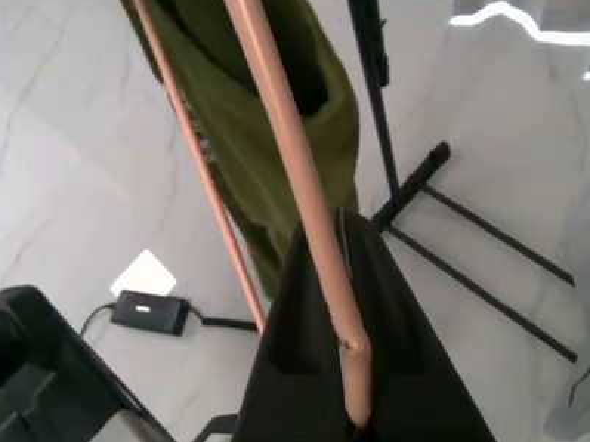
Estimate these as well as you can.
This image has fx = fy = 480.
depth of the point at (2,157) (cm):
169.5
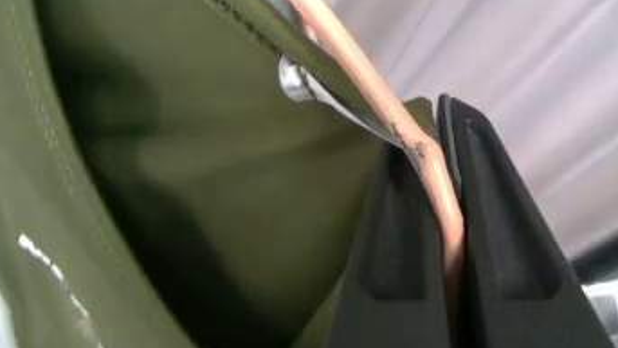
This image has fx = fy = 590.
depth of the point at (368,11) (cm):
95.9
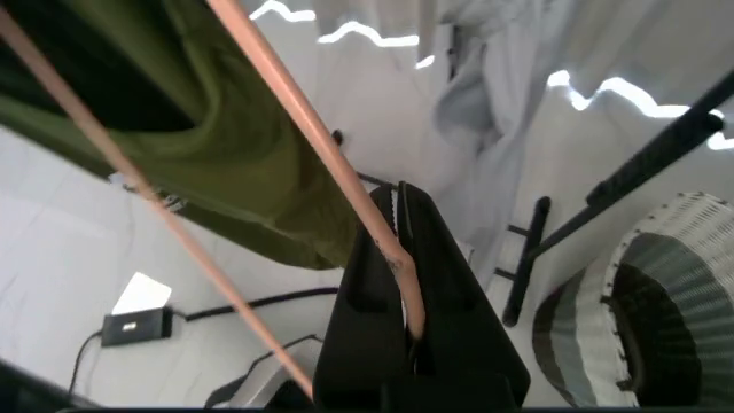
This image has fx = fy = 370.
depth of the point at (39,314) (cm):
120.3
